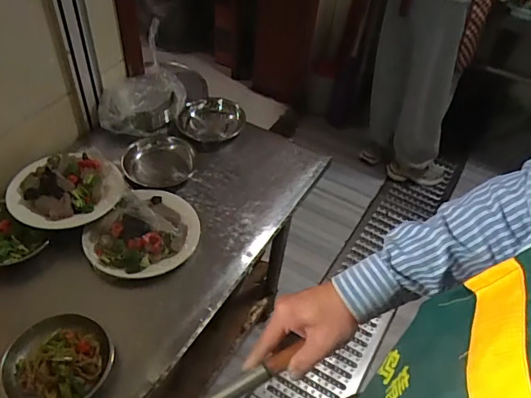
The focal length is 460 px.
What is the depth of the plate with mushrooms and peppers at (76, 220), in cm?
98.5
